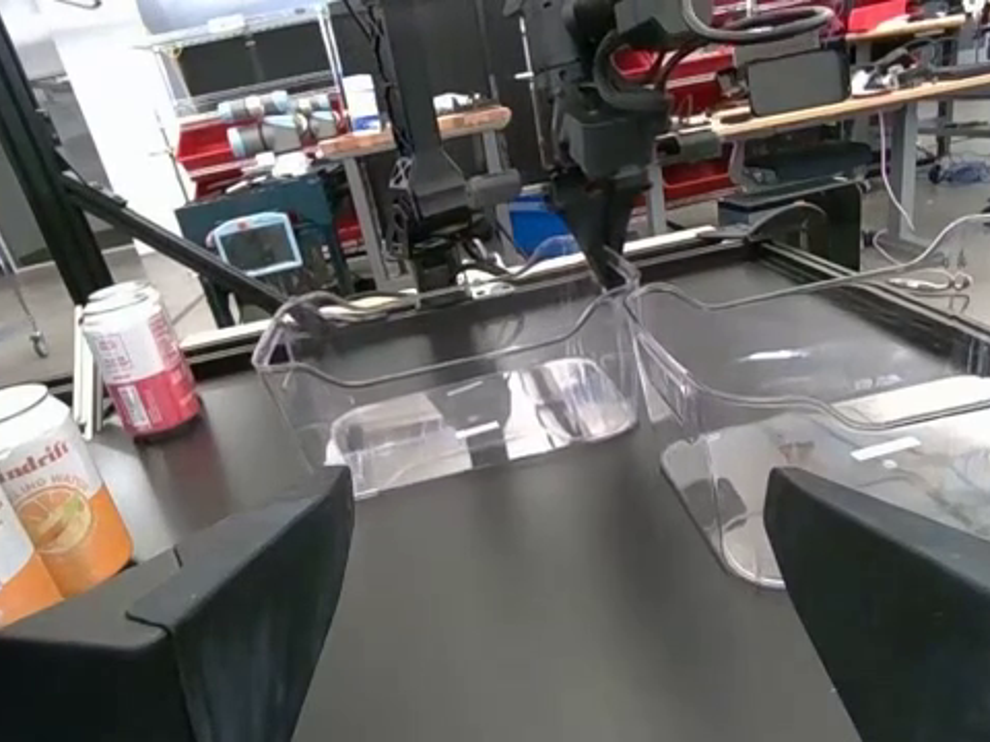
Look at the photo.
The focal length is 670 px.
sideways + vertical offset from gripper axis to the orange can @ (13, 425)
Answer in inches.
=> 10.7 in left, 3.8 in down
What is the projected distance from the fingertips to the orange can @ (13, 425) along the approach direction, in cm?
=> 22.9 cm
